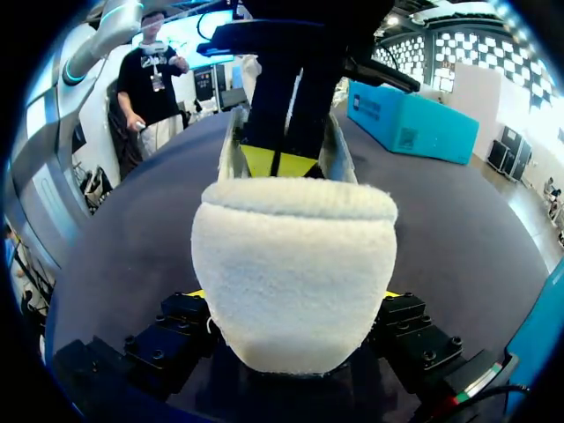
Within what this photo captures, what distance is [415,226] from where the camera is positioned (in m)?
0.19

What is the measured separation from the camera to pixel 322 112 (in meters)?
0.09

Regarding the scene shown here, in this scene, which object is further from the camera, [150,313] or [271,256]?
[150,313]

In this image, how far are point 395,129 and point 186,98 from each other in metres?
4.62

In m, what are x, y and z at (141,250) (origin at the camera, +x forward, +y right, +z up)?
(0.163, -0.182, -0.041)

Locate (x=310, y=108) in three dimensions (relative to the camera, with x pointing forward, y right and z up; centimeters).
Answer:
(8.4, 0.8, 5.6)

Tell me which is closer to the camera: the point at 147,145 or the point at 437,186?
the point at 437,186

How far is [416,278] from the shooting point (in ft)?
0.45

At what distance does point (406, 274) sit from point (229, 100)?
9.068 ft

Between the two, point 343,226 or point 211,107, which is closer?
point 343,226

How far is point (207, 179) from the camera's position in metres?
0.27

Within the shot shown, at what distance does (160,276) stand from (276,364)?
0.15m

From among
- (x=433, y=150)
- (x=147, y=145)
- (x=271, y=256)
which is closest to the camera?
(x=271, y=256)

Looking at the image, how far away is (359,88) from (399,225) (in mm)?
472

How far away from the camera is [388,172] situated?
0.916ft

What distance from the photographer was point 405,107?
0.894 feet

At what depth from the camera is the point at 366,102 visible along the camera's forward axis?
42.0cm

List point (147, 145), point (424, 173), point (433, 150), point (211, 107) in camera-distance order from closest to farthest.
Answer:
point (424, 173) < point (433, 150) < point (147, 145) < point (211, 107)

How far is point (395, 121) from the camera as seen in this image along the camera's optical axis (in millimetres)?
306

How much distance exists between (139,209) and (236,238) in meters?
0.29

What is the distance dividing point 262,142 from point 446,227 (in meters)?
0.24

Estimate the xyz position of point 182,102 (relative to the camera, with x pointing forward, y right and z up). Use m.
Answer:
(2.550, -2.112, 2.157)

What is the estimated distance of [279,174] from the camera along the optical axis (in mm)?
101
